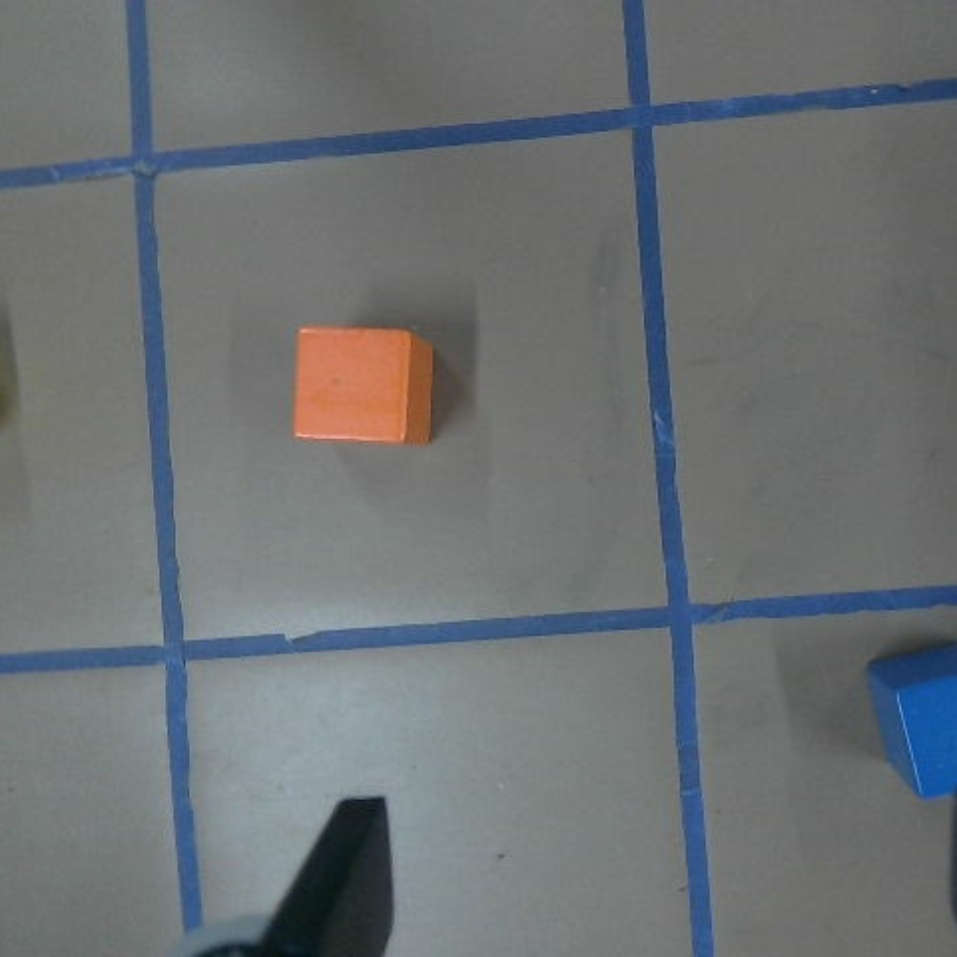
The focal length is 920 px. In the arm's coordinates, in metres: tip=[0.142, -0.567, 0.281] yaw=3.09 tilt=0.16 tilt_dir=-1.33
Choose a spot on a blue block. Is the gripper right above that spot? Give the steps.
Blue block: pixel (948, 712)
Where the gripper would land: (652, 634)
Offset right in the picture ≈ 0.123 m
Offset up in the picture ≈ -0.030 m
Picture right, in the arm's axes = (cos(yaw), sin(yaw)) = (cos(3.09), sin(3.09)) = (-0.999, 0.052)
Picture up, in the arm's axes = (-sin(yaw), cos(yaw)) = (-0.052, -0.999)
Move = offset right × picture right + offset up × picture up = 0.123 × (-0.999, 0.052) + (-0.030) × (-0.052, -0.999) = (-0.121, 0.036) m
Goal = tip + move = (0.142, -0.567) + (-0.121, 0.036) = (0.021, -0.531) m
Distance to move = √((-0.121)² + 0.036²) = 0.126 m
Lined up (within 0.02 m)? 0.126 ≥ 0.02, so no
